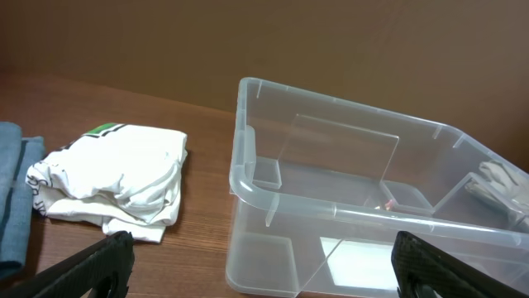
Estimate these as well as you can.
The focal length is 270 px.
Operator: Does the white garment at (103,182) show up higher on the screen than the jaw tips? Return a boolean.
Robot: True.
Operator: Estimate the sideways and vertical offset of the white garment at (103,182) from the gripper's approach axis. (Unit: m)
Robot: It's 0.167 m to the left and 0.080 m down.
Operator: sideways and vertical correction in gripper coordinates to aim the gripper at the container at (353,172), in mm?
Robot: Aligning the claw with the container at (353,172) in the gripper frame takes 165 mm to the right and 188 mm down.
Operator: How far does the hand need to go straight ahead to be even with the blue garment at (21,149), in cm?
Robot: About 20.4 cm.
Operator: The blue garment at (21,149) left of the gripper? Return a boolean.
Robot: True
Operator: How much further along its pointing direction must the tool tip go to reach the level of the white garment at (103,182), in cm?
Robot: Roughly 16.2 cm ahead of the tips.
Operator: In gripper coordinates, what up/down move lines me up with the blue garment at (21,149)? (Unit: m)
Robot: For the arm to point straight at the blue garment at (21,149), its up/down shift in the end effector's frame is 0.063 m down.
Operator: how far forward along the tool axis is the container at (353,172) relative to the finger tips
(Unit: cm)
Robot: 36.3 cm from the fingertips.
